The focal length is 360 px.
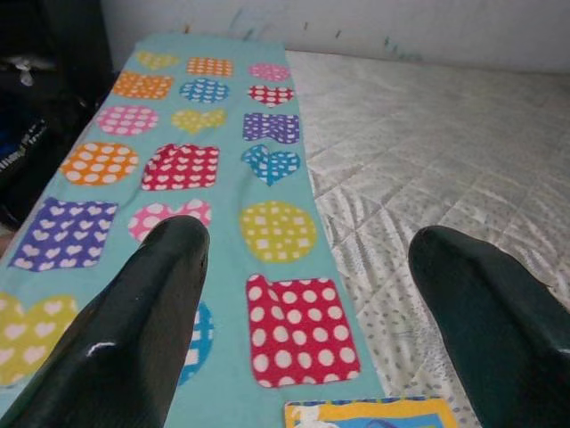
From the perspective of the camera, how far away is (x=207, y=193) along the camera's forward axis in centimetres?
62.6

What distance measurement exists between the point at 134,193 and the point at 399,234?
45.2cm

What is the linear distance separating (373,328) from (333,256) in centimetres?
12.7

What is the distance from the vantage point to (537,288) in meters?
0.068

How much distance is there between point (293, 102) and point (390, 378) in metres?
0.724

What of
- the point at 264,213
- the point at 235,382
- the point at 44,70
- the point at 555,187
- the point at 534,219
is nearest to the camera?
the point at 235,382

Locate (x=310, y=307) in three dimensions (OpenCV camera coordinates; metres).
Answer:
(0.029, 0.125, 0.483)

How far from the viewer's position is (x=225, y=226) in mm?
568

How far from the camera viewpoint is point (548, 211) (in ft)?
2.374

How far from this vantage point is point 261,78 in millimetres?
1040

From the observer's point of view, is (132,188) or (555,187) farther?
(555,187)

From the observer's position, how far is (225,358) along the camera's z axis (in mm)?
414

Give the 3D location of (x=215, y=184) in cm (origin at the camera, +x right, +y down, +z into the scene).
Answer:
(-13.0, -5.2, 64.8)

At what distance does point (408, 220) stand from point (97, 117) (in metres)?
0.663

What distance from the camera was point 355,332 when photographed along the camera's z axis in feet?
1.518

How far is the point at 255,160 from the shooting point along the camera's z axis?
2.363ft

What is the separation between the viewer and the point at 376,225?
629 mm

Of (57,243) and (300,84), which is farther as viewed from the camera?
(300,84)

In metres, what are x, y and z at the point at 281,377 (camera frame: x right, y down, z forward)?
(-0.007, 0.184, 0.404)

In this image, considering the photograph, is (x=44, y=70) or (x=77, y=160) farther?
(x=44, y=70)

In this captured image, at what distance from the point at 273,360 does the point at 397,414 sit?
145mm

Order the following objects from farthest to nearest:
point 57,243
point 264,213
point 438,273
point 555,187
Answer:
1. point 555,187
2. point 264,213
3. point 57,243
4. point 438,273

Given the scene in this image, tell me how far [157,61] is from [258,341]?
2.898 ft
